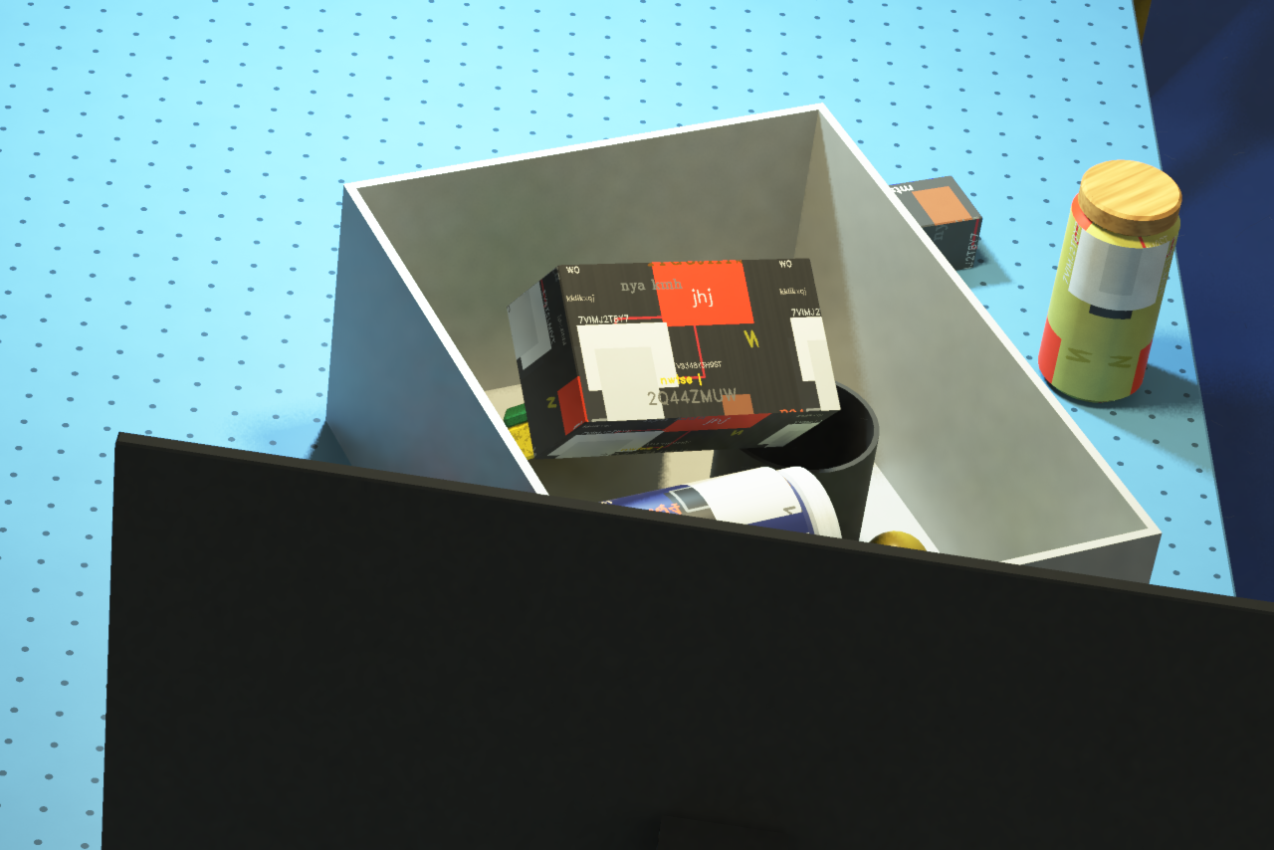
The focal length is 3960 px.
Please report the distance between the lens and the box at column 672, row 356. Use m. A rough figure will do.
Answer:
~2.1m
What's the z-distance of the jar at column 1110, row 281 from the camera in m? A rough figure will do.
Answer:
~2.3m
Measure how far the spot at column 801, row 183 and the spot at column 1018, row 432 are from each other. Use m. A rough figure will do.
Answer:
~0.3m
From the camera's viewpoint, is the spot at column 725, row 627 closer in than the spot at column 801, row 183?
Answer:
Yes
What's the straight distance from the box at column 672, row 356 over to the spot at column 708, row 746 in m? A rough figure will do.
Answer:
~0.5m
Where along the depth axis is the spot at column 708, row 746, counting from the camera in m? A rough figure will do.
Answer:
~1.7m
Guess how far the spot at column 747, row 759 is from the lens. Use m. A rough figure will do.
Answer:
~1.7m
